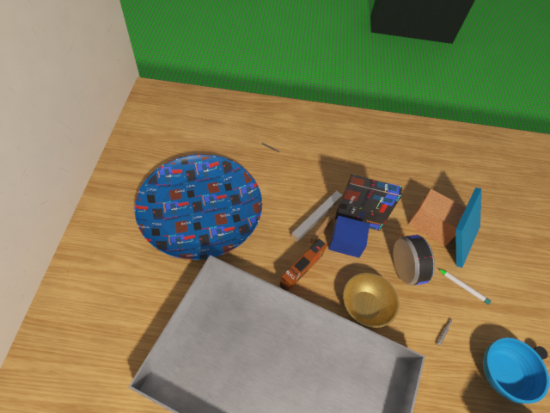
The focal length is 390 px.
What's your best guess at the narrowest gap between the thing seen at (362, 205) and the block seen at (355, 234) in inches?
0.8

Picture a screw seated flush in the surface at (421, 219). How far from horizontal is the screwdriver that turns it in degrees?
0

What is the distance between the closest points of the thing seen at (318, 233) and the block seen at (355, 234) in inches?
0.4

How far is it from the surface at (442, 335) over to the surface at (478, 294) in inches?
4.3

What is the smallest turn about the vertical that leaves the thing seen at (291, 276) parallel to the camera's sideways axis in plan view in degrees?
47

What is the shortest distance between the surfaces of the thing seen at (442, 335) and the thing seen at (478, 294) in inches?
2.6

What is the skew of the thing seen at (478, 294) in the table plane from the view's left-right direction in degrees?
38

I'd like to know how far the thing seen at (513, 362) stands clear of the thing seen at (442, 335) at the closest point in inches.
2.3

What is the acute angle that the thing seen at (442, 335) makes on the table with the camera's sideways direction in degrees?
51

